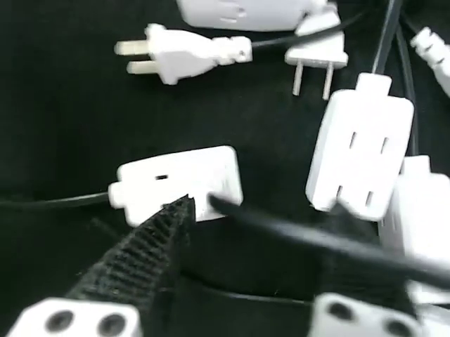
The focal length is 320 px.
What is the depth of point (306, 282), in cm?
14.8
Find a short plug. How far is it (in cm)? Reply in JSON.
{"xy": [318, 55], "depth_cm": 13.1}
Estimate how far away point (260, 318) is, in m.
0.150
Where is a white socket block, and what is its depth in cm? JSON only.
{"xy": [176, 180], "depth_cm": 13.5}
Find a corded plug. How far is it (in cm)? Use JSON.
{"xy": [186, 55], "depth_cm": 12.6}
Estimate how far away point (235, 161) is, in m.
0.136
